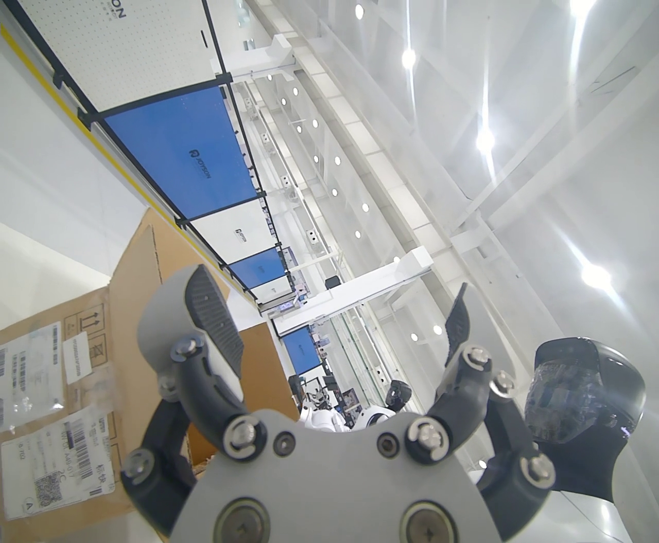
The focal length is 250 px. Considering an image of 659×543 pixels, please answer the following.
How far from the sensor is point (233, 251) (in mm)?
4023

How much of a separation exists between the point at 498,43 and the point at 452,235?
3588mm

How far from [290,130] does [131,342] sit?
1029.5 cm

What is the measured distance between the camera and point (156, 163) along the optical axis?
7.676 ft

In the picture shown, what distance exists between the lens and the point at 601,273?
141.08 inches

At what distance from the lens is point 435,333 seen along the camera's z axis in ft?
22.693

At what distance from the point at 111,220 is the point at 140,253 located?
6.912ft

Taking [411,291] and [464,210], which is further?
[411,291]

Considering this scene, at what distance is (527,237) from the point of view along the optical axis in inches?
175.84

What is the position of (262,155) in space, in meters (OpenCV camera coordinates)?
(-2.430, -3.861, 8.001)

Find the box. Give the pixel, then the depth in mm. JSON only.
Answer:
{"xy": [77, 360], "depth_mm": 246}

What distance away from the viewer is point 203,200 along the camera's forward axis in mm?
2953

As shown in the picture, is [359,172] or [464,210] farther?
[359,172]

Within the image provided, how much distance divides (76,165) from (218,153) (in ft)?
4.039

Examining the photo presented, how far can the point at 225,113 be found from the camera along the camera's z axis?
2213 millimetres

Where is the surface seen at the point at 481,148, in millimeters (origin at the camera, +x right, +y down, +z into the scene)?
(2746, -2343, 4537)

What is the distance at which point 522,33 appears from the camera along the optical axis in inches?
127.56

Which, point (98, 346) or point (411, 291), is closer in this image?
point (98, 346)
